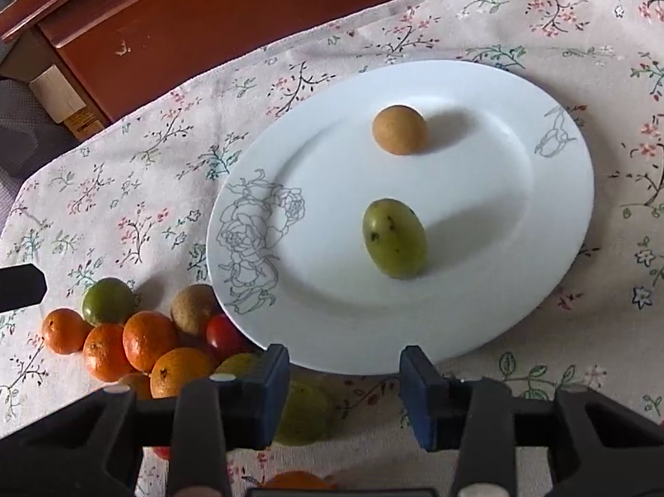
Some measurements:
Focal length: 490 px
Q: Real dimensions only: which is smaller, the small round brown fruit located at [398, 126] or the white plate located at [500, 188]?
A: The small round brown fruit
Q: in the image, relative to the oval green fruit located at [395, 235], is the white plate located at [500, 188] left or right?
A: Right
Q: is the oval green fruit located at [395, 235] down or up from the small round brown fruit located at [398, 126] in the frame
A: Down
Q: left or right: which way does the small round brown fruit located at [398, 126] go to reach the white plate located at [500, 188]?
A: Right
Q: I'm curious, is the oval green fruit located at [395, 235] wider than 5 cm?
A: No
